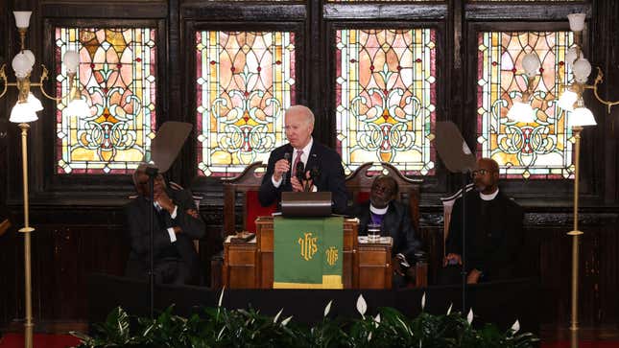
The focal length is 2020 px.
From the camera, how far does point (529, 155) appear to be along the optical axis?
609 inches

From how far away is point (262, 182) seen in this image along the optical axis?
45.0 feet

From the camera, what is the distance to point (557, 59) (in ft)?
50.5

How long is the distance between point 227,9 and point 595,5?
9.07 ft

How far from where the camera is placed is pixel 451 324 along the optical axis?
29.1 ft

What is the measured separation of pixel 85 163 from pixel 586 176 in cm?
384

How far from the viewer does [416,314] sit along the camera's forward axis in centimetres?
1030

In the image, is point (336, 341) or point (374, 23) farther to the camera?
point (374, 23)

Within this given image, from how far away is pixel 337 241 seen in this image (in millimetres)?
11747

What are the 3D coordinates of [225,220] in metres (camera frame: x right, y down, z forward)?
(-0.61, 0.34, 14.55)

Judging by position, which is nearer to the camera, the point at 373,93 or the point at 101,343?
the point at 101,343

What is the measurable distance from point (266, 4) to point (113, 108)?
4.68 ft

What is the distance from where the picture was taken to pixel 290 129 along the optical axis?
1288cm

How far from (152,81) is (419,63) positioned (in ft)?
6.72

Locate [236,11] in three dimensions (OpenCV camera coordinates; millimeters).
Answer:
(-551, -1233, 15253)

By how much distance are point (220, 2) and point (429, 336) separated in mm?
7071

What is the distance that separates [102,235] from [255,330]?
21.7ft

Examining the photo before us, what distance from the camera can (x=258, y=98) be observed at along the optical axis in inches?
608

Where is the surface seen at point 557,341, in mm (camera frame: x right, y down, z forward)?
(1823, 1236, 14852)

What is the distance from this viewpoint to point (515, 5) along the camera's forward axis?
15266mm
